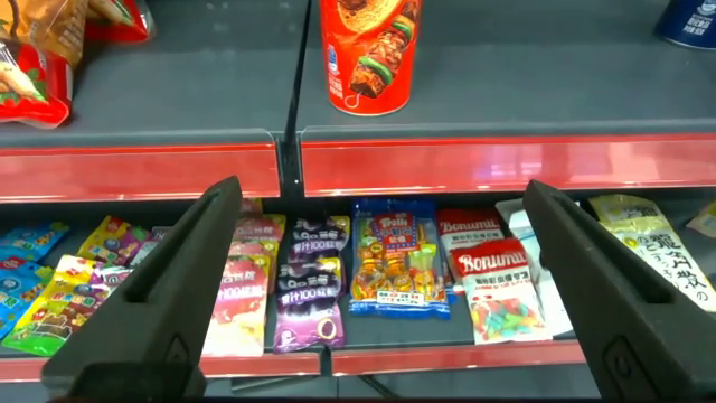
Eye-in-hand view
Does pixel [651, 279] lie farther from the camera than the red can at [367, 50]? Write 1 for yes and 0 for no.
0

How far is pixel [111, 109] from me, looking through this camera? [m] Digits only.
0.247

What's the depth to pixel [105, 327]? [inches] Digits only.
2.7

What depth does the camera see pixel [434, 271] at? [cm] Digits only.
57.3

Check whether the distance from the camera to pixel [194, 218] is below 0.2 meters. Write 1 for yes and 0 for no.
1

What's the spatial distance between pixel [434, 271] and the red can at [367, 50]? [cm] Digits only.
42.8

